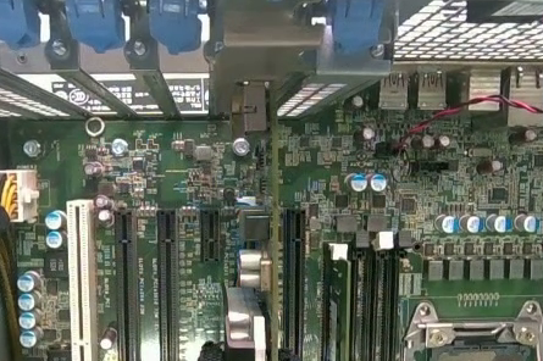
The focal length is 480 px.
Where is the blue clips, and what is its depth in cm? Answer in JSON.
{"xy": [97, 21], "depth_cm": 10.9}
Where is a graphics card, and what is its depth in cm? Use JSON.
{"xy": [247, 345], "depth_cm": 13.8}
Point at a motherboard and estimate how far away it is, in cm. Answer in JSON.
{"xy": [420, 179], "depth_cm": 23.6}
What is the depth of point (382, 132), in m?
0.234
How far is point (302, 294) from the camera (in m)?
0.237
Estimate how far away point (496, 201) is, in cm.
23.9
